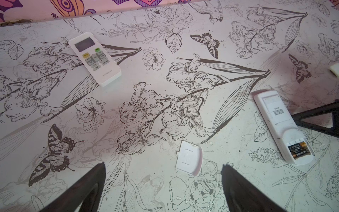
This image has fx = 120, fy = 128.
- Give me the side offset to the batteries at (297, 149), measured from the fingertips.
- Right: 10.6 inches
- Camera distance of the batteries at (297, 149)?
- 9.2 inches
